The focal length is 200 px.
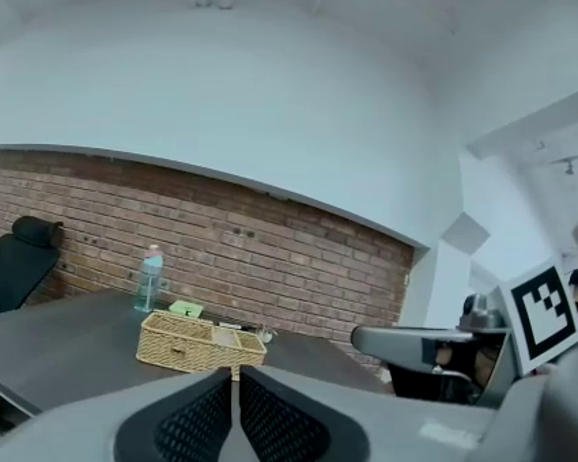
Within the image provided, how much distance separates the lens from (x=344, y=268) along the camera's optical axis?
118.2cm

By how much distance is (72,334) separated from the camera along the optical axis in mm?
281

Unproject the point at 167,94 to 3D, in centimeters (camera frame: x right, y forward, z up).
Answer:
(-58.7, 88.8, 75.6)

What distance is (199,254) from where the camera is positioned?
94.2 cm

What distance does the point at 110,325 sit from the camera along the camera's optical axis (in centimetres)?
41.7

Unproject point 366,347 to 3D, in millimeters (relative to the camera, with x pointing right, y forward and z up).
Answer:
(71, 160, -96)

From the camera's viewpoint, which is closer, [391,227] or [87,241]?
[87,241]

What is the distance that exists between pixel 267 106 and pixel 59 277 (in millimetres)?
1481

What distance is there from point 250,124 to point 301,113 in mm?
291

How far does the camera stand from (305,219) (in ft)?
3.764

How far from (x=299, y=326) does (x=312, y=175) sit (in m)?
0.789

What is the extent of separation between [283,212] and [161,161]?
2.206 ft

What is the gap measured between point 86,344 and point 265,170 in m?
0.950

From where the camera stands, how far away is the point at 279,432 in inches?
2.45

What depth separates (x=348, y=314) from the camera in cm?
115.1

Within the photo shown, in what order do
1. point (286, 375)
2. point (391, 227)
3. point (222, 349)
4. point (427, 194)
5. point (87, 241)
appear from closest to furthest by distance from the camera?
point (286, 375)
point (222, 349)
point (87, 241)
point (391, 227)
point (427, 194)

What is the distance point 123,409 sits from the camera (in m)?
0.039

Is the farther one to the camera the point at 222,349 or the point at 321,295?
the point at 321,295

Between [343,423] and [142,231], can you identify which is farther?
[142,231]

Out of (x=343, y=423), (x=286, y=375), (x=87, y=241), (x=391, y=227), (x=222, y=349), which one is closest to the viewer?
(x=343, y=423)

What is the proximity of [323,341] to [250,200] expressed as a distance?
837 mm

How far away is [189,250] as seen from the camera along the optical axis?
0.930 meters

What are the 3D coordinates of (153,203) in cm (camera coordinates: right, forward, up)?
(-68.1, 90.8, 16.6)
